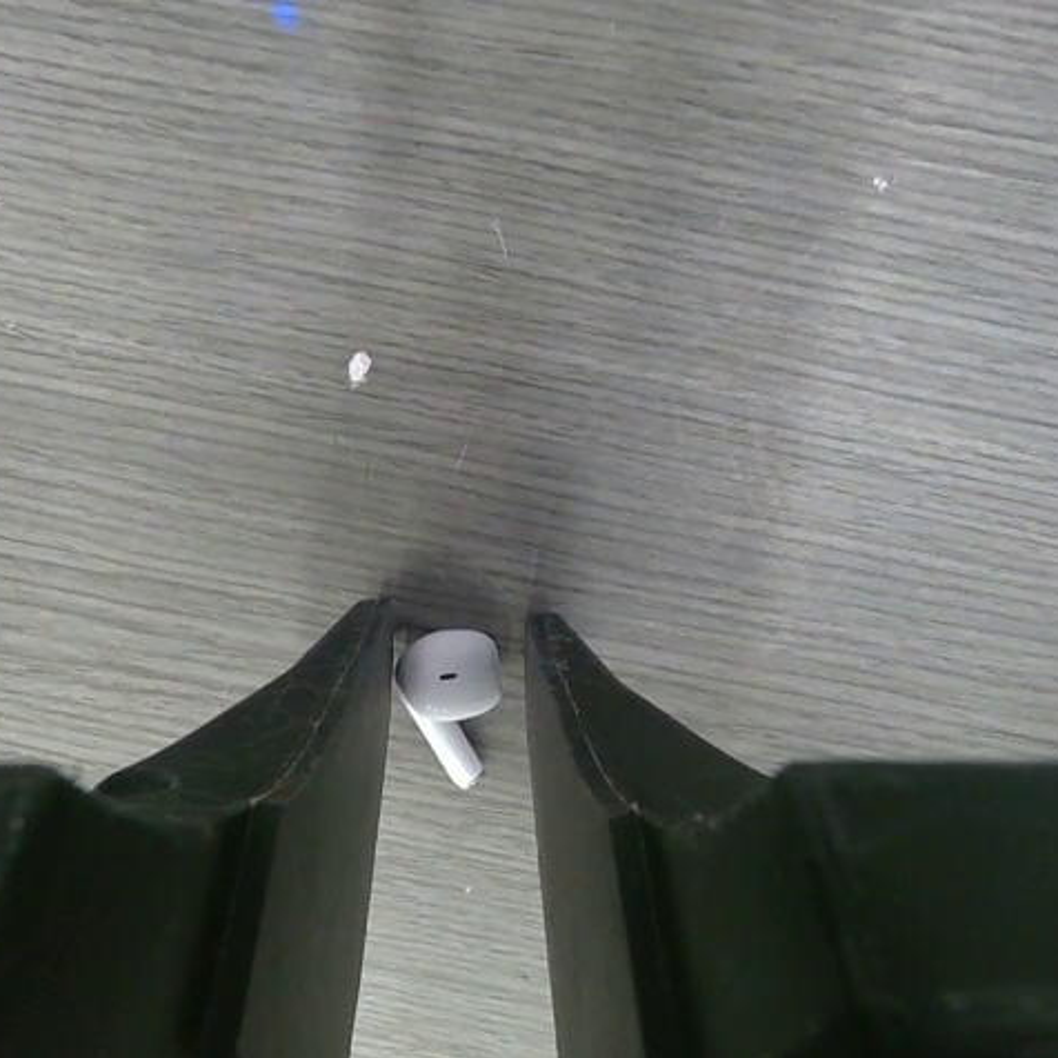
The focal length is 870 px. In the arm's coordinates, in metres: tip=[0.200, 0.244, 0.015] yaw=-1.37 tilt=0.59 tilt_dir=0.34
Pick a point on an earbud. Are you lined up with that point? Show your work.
Earbud: pixel (450, 672)
Going straight down, the gripper lands at: (453, 637)
Gap right in the picture ≈ 0.000 m
Gap up in the picture ≈ -0.004 m
Picture right, in the arm's axes = (cos(yaw), sin(yaw)) = (cos(-1.37), sin(-1.37)) = (0.199, -0.980)
Picture up, in the arm's axes = (-sin(yaw), cos(yaw)) = (0.980, 0.199)
Move = gap right * picture right + gap up * picture up = 0.000 * (0.199, -0.980) + (-0.004) * (0.980, 0.199) = (-0.004, -0.001) m
New position = tip + move = (0.200, 0.244) + (-0.004, -0.001) = (0.196, 0.243) m
Length of the move = sqrt((-0.004)^2 + (-0.001)^2) = 0.004 m
Lined up (within 0.02 m)? 0.004 < 0.02, so yes
